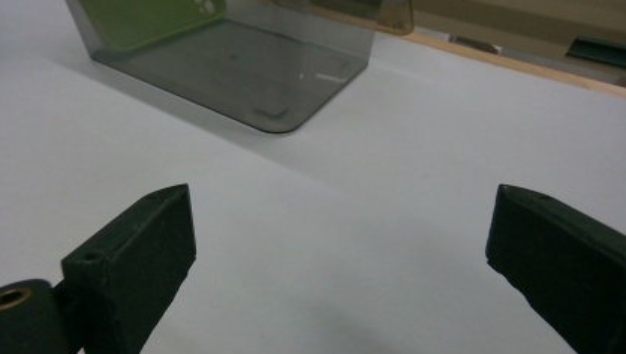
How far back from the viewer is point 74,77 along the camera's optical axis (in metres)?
0.27

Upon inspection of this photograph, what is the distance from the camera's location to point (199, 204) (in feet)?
0.60

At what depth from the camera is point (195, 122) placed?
0.776 ft

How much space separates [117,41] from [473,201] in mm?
287

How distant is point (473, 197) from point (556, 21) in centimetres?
127.3

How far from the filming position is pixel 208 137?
0.739ft

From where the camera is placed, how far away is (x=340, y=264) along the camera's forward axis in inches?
6.33

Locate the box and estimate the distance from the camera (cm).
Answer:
[241, 72], 20.8 cm

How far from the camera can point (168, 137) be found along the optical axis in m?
0.22

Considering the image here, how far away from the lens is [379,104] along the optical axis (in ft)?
0.90

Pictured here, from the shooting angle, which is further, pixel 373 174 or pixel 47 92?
pixel 47 92

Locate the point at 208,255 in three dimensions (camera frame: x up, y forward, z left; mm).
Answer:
(-38, 159, 51)

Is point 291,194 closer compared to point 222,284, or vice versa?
point 222,284

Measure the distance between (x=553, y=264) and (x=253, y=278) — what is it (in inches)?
4.61

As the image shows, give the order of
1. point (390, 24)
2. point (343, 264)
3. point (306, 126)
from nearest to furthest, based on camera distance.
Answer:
point (343, 264), point (306, 126), point (390, 24)

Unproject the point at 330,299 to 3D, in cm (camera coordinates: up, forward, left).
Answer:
(-5.5, 14.8, -0.8)

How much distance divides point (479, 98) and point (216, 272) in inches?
10.58

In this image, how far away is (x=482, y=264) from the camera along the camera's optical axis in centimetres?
16.7
